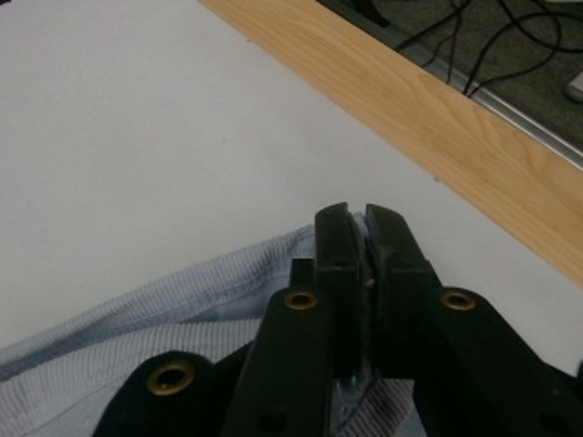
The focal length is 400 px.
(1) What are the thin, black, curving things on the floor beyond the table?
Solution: Cables
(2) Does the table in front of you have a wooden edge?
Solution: Yes, it does
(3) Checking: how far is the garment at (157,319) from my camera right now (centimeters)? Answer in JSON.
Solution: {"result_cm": 22.5}
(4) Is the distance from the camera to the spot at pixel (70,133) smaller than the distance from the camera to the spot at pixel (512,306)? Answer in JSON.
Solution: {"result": false}
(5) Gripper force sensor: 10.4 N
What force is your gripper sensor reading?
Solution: 10.4 N
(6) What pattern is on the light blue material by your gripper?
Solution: Fine stripes
